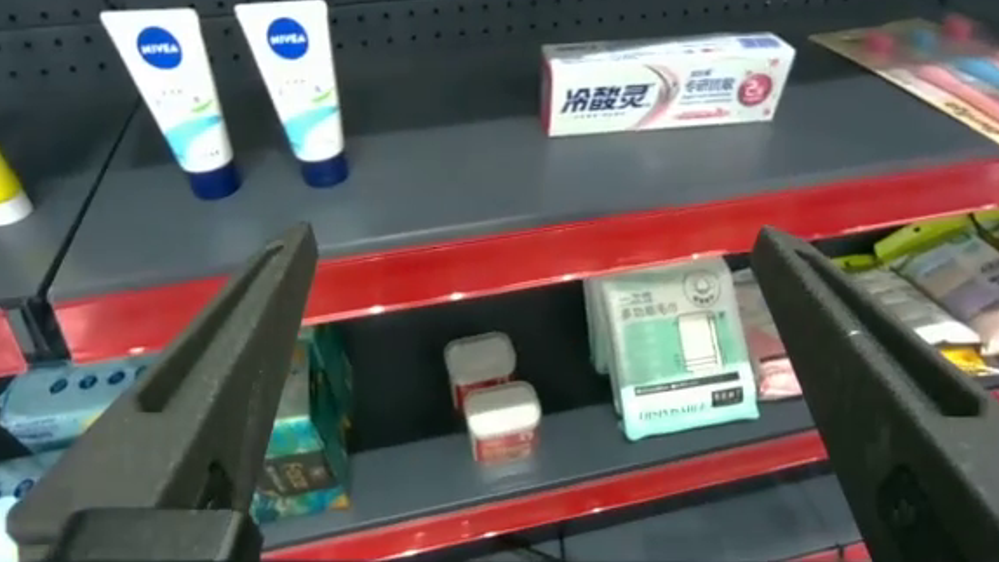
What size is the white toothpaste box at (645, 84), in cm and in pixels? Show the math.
Physical size ≈ 18.7 cm
Opposite edges: (543, 91), (786, 76)
Apparent size = √((786 − 543)² + (91 − 76)²) = 243 px
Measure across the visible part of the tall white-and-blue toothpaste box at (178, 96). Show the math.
Physical size ≈ 4.6 cm
Opposite edges: (151, 111), (213, 78)
Apparent size = √((213 − 151)² + (111 − 78)²) = 70 px
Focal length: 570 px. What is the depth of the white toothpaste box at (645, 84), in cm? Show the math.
Distance = focal length × physical size / apparent size = 570 × 18.7 / 243 = 43.9 cm
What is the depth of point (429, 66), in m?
0.553
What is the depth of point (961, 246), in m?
0.854
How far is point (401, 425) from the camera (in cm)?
71.0
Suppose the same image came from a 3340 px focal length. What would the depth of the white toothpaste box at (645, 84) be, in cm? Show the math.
Distance = focal length × physical size / apparent size = 3340 × 18.7 / 243 = 257.0 cm
